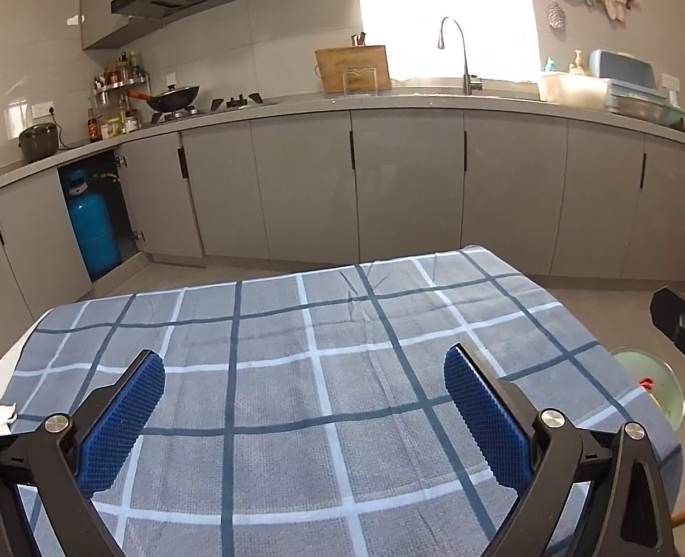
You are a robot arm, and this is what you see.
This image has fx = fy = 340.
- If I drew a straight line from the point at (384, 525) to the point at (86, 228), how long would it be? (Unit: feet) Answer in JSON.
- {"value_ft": 6.2}
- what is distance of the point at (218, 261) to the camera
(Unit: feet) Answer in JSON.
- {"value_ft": 5.6}
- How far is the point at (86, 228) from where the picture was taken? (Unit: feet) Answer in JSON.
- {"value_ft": 4.7}
